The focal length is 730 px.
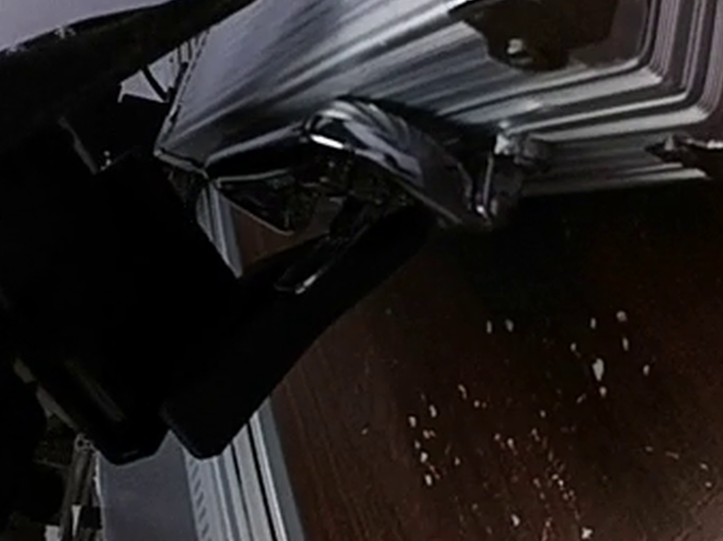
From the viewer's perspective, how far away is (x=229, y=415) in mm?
172

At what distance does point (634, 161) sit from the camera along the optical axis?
0.426ft

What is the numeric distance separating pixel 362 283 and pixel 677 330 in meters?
0.076

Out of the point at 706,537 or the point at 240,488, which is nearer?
the point at 706,537

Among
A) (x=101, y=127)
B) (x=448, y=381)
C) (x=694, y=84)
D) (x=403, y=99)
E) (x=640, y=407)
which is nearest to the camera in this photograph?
(x=694, y=84)

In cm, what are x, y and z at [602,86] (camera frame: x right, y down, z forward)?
(3.8, -2.9, 10.7)

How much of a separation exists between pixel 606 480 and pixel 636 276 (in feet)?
0.175

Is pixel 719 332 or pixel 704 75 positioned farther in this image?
pixel 719 332

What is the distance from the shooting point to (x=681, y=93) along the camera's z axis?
0.102 metres

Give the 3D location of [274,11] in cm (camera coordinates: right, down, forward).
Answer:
(-2.4, -7.0, 18.9)

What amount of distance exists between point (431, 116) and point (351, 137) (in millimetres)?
16

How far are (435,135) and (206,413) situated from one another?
8.5cm

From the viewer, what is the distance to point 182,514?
49.8 centimetres

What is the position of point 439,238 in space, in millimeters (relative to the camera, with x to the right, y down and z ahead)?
(28, -12, 260)

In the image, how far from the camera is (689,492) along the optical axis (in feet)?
0.497

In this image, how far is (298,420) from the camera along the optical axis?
0.347m

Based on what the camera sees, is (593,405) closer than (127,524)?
Yes

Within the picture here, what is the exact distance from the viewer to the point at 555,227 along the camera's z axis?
0.205 meters

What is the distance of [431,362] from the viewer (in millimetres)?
254

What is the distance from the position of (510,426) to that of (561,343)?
3.2 cm

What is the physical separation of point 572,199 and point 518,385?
5.7 cm

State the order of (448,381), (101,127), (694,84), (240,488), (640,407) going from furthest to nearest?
1. (101,127)
2. (240,488)
3. (448,381)
4. (640,407)
5. (694,84)

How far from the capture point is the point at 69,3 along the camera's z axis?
0.733 meters
